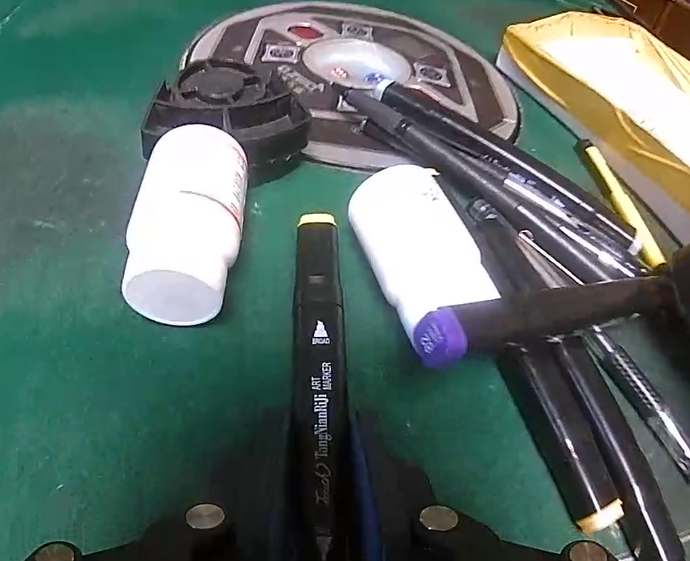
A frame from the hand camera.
Measured from the camera, the black art marker seen at column 321, row 382 is 123 mm away.
In the real scene, the spot at column 58, row 546 and the black art marker seen at column 321, row 382 are separated by 76 mm, point to point.
The direct distance between the spot at column 361, row 441 and the spot at column 281, row 61 works out to 224 mm.
From where the picture was taken, the spot at column 320, row 542 is about 98 mm away.
From the viewpoint of this photo, the spot at column 361, row 441 is 107 mm away.
Along the camera's viewing axis, the spot at column 670, row 197 is 219 mm out.
